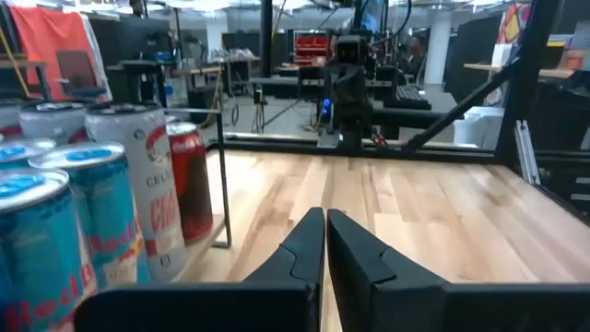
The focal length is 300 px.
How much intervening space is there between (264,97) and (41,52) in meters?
4.335

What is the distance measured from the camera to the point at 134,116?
8.70 inches

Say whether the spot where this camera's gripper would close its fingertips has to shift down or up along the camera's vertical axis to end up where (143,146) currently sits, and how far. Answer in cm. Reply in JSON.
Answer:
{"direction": "up", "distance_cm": 3.7}

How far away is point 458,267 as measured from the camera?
1.182 feet

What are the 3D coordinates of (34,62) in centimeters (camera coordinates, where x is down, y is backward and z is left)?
(-126.0, -349.4, 310.8)

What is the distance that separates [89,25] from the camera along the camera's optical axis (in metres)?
4.096

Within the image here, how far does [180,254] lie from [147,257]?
0.052 meters

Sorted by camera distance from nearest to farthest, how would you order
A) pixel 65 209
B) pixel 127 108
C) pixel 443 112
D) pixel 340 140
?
pixel 65 209, pixel 127 108, pixel 340 140, pixel 443 112

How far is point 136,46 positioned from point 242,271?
15.142 ft

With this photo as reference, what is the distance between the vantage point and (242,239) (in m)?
0.420

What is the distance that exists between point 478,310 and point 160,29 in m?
4.983

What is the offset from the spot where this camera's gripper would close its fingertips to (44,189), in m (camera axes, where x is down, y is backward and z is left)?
(-0.009, -0.036, 0.135)

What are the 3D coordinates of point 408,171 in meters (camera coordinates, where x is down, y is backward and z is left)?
(0.007, -0.663, -0.247)

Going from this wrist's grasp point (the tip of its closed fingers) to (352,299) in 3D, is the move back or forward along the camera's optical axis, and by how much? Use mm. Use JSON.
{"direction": "back", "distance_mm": 37}

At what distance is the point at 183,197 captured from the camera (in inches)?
11.95

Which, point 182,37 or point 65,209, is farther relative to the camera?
point 182,37

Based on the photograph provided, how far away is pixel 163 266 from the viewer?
0.269 meters

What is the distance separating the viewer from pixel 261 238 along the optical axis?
42.2cm

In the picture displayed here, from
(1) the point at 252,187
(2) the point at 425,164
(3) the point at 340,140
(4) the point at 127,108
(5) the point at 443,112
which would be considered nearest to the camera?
(4) the point at 127,108

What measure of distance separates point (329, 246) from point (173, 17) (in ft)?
17.589

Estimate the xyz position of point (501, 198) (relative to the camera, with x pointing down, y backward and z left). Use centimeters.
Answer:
(5.4, -53.7, -36.9)

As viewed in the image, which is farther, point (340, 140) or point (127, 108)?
point (340, 140)

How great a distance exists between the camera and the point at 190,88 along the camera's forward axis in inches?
192.47

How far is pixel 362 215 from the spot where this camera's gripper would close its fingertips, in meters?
0.388

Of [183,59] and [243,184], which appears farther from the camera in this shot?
[183,59]

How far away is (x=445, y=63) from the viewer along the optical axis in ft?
12.224

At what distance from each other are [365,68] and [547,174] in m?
0.481
